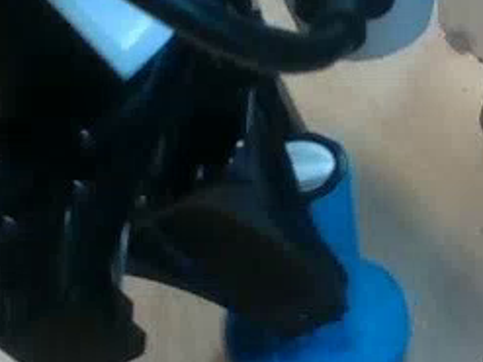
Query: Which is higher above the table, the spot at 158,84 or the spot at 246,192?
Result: spot at 158,84
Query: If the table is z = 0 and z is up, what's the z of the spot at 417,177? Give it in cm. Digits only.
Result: 0.0
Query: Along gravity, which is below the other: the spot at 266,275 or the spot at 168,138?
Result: spot at 266,275
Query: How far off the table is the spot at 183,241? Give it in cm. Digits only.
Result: 7.8
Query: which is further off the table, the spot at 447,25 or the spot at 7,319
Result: spot at 7,319
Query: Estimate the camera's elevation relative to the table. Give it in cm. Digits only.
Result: 27.3
